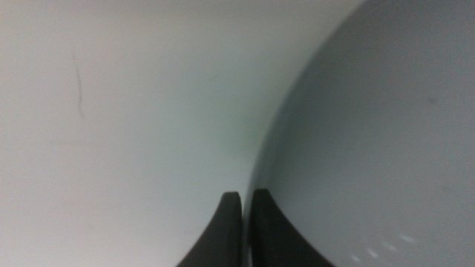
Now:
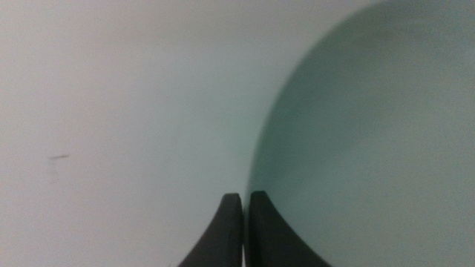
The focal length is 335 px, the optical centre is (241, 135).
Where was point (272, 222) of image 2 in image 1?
on the gripper
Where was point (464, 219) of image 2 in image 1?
out of view
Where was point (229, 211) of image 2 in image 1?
on the gripper
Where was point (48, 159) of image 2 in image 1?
out of view
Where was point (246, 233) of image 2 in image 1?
on the gripper
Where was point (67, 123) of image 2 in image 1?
out of view
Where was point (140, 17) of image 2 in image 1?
out of view
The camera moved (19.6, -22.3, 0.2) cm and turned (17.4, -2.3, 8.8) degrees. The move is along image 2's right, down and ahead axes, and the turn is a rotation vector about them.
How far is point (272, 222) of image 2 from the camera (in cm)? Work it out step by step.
Same point in image 1: it moves with the camera, so can't triangulate
Depth ≈ 9.4 cm
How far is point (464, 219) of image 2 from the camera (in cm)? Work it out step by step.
Same point in image 1: out of view, so can't triangulate
Depth ≈ 18.2 cm
